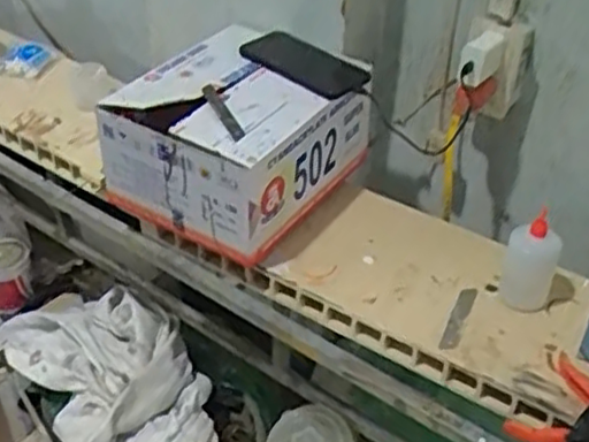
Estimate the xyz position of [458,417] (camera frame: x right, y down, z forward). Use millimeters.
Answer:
(167, 200, 798)

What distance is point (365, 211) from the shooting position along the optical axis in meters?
1.010

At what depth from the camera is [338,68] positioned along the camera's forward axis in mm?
995

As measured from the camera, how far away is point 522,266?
2.917 feet

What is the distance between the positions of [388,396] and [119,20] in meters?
0.887

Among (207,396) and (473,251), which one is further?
(207,396)

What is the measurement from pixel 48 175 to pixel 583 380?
763mm

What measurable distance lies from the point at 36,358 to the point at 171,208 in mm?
470

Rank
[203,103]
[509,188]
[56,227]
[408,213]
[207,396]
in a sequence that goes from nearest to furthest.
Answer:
[203,103] < [408,213] < [509,188] < [207,396] < [56,227]

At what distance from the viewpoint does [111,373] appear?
1233 mm

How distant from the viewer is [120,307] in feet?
4.206

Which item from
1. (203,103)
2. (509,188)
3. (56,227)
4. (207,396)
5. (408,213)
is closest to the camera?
(203,103)

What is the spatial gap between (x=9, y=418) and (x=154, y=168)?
0.616 metres

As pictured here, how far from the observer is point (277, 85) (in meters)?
0.939

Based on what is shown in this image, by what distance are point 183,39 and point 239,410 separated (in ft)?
1.986

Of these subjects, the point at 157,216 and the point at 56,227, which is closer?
the point at 157,216

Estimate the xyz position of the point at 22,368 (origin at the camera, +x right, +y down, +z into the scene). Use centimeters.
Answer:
(-43.3, 23.5, 125.2)

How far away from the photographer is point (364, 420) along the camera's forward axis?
3.657 ft

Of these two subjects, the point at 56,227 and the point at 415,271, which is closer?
the point at 415,271

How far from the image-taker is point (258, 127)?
2.837ft

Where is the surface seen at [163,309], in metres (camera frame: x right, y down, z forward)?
(-0.218, 0.147, 1.311)

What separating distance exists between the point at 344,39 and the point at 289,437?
0.562 metres

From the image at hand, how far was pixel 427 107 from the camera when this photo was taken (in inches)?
42.59
